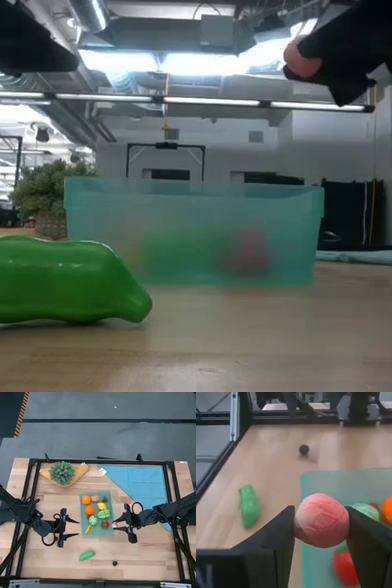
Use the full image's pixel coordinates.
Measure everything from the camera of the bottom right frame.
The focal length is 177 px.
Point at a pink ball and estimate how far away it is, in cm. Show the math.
Pixel: (321, 520)
Edges: (321, 493), (321, 548)
Apparent span = 548 - 493 = 55 px
Real span: about 2.8 cm
Distance from the camera = focal length * real span / apparent span = 177 * 2.8 / 55 = 9.0 cm
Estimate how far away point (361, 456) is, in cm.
42.8
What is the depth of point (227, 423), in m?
0.596
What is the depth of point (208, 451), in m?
2.084
